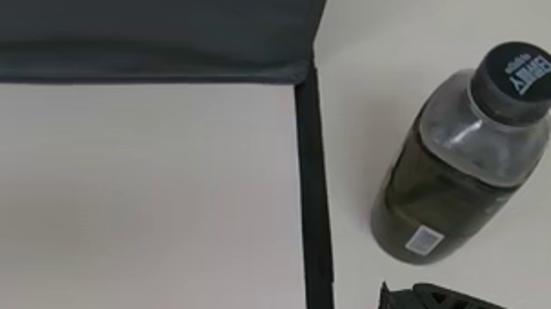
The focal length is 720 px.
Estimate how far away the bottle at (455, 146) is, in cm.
37.4
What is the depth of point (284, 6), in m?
0.469
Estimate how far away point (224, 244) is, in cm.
47.8
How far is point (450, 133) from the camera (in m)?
0.369
